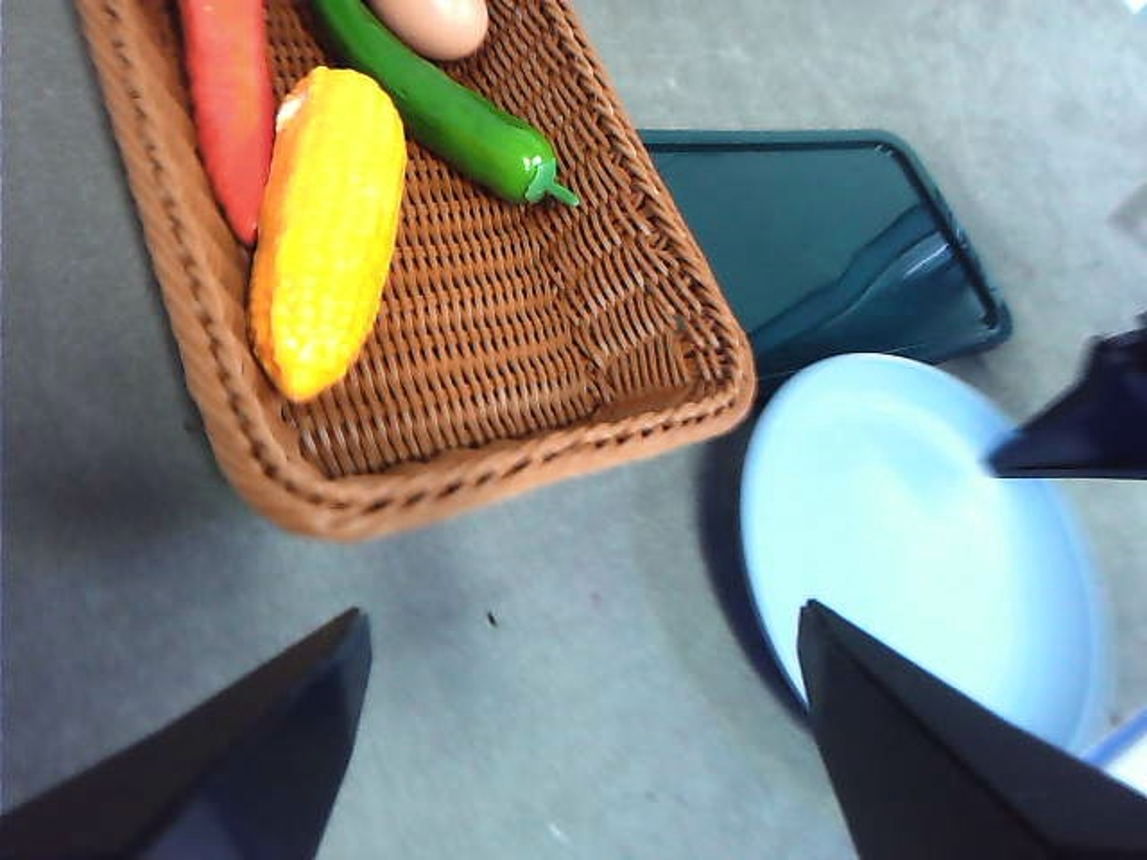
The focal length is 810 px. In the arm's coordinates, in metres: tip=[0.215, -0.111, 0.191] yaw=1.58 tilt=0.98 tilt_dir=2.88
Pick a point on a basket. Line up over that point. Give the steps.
Basket: at (538, 341)
Going straight down, the gripper lands at: (393, 800)
Offset right in the picture ≈ 0.035 m
Offset up in the picture ≈ 0.179 m
Picture right, in the arm's axes = (cos(yaw), sin(yaw)) = (cos(1.58), sin(1.58)) = (-0.009, 1.000)
Picture up, in the arm's axes = (-sin(yaw), cos(yaw)) = (-1.000, -0.009)
Move = offset right × picture right + offset up × picture up = 0.035 × (-0.009, 1.000) + 0.179 × (-1.000, -0.009) = (-0.179, 0.033) m
New position = tip + move = (0.215, -0.111) + (-0.179, 0.033) = (0.036, -0.078) m
Length of the move = √((-0.179)² + 0.033²) = 0.182 m
Lined up already (within 0.02 m)? 0.182 ≥ 0.02, so no
